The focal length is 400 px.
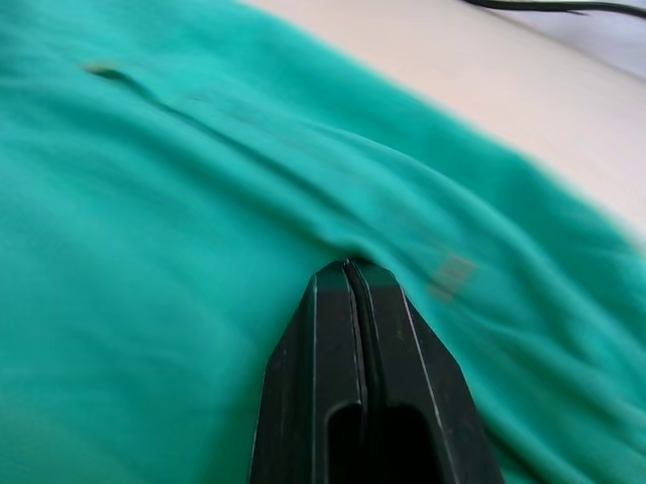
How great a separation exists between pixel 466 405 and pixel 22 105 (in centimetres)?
13.1

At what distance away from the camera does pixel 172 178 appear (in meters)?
0.10

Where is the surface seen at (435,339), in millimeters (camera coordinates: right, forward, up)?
(19, 66, -17)

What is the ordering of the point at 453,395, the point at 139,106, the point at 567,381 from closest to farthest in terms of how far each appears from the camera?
the point at 453,395 < the point at 567,381 < the point at 139,106

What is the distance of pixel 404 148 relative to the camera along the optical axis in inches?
4.69

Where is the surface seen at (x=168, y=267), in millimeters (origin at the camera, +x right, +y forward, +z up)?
(-35, 90, -6)

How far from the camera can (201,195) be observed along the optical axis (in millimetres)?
100

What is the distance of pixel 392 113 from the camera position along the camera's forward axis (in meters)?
0.13

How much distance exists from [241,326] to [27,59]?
0.348ft

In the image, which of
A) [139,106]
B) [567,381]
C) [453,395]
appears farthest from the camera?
[139,106]

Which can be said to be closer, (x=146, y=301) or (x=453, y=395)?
(x=453, y=395)

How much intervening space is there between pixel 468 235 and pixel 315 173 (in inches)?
1.66

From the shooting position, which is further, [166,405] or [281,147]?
[281,147]

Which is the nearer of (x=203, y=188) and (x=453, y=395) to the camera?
(x=453, y=395)

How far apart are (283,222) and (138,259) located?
1.34 inches

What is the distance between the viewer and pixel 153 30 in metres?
0.14

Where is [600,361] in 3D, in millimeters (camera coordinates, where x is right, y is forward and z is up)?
(58, 82, -26)

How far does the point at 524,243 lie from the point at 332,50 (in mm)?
94

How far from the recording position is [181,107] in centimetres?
11.5

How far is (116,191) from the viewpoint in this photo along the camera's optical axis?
0.328 feet

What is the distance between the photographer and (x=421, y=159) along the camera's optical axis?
117 millimetres

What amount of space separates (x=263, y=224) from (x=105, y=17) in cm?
10.3

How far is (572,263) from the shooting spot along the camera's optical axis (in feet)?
0.32
